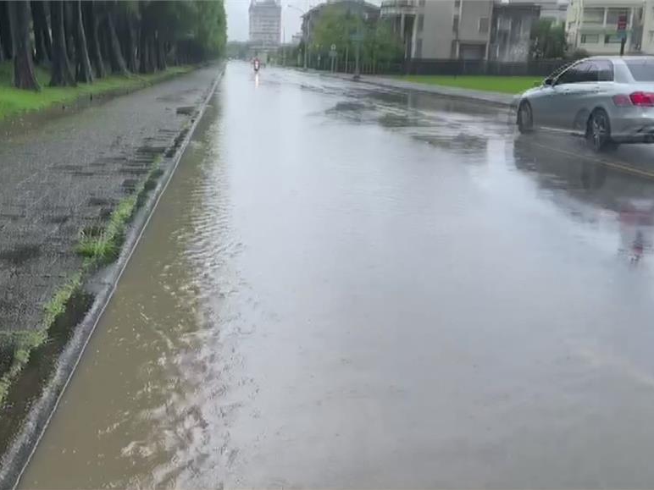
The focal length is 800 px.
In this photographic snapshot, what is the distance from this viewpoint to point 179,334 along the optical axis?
16.9 feet

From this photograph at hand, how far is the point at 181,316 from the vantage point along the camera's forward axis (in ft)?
18.1

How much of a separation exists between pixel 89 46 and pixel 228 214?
1434 inches

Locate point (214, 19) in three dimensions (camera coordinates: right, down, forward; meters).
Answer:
(-10.04, -20.22, 71.36)

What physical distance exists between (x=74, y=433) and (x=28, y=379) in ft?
1.70

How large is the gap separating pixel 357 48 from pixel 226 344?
7221 centimetres

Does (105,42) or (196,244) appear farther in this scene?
(105,42)

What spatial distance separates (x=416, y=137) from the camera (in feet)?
57.1

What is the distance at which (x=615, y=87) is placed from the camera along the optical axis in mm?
13615

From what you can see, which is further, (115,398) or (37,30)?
(37,30)

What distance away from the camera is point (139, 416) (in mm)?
4012

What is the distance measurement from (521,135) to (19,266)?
43.7ft

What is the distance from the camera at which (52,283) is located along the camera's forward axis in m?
5.79

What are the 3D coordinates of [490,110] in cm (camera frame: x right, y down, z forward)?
(562, -465, 2792)

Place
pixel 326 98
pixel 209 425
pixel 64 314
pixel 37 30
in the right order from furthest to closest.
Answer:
1. pixel 37 30
2. pixel 326 98
3. pixel 64 314
4. pixel 209 425

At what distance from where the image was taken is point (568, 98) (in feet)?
50.2

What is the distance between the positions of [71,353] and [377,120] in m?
18.3

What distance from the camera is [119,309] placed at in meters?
5.63

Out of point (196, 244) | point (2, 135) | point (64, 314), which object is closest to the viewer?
point (64, 314)

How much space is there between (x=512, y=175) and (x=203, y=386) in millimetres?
8330

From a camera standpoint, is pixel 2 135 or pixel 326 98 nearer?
pixel 2 135

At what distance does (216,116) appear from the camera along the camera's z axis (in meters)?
23.4

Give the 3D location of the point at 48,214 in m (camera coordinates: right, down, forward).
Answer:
(-2.86, -0.31, 8.13)
